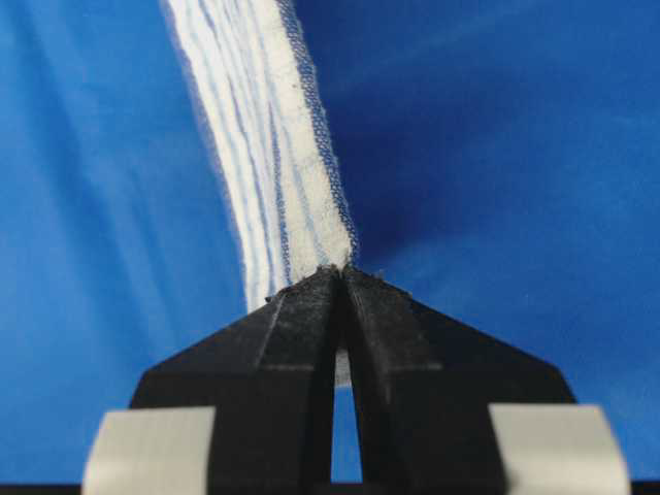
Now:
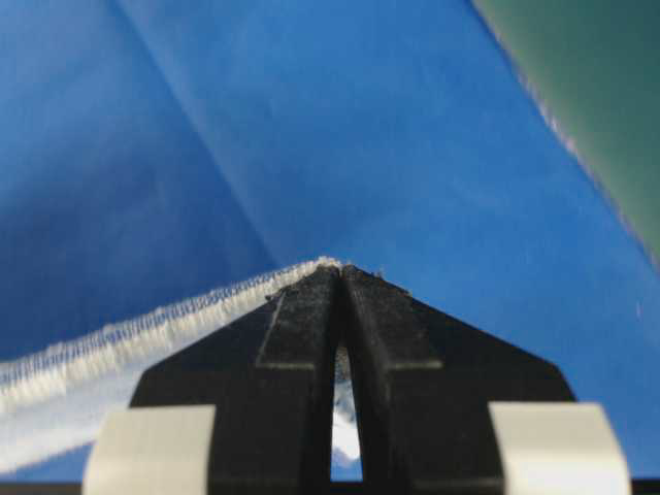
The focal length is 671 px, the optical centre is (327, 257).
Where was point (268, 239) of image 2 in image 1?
out of view
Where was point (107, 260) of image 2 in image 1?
out of view
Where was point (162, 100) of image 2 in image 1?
out of view
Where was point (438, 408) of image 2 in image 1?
on the gripper
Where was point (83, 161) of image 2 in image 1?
out of view
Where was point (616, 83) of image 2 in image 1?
out of view
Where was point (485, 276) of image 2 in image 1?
out of view
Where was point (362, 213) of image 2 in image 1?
out of view
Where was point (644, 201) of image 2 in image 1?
out of view
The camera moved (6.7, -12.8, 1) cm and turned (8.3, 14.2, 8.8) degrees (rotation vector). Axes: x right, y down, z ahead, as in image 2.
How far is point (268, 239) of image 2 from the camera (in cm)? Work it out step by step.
Match in image 1: out of view, so can't triangulate
Depth ≈ 32.8 cm
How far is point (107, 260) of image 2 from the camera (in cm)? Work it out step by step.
Match in image 1: out of view, so can't triangulate
Depth ≈ 32.2 cm
